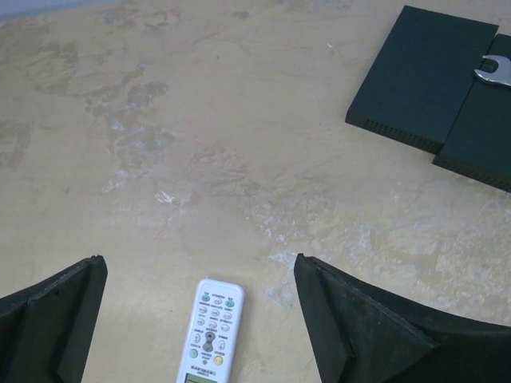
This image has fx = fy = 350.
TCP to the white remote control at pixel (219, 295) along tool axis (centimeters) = 8.4
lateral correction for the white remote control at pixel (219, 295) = right
